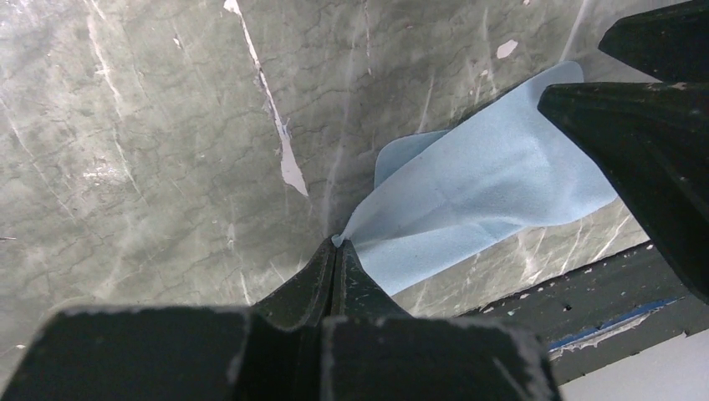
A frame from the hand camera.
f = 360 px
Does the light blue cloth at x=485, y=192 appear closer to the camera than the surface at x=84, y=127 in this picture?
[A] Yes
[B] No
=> B
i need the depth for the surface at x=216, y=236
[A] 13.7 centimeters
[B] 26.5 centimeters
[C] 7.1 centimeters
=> A
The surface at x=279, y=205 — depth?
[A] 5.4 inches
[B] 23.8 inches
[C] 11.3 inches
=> A
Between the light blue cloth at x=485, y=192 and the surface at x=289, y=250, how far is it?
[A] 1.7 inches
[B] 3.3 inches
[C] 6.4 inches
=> B
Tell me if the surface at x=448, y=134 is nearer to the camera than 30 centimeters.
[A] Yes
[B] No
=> A
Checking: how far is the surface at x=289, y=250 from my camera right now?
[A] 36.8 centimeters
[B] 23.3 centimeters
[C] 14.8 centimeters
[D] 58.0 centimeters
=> C
